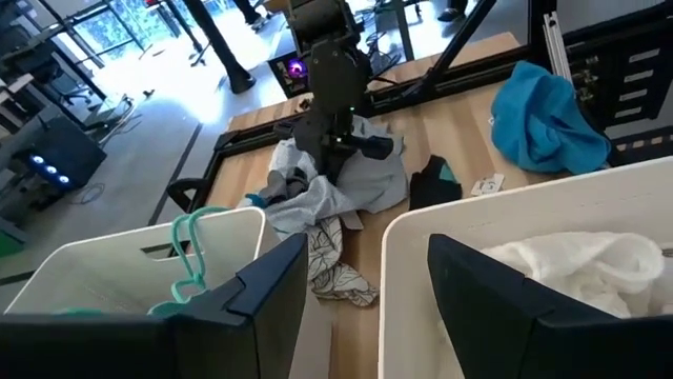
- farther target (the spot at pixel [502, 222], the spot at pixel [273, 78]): the spot at pixel [273, 78]
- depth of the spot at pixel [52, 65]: 133 in
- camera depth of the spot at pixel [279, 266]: 3 in
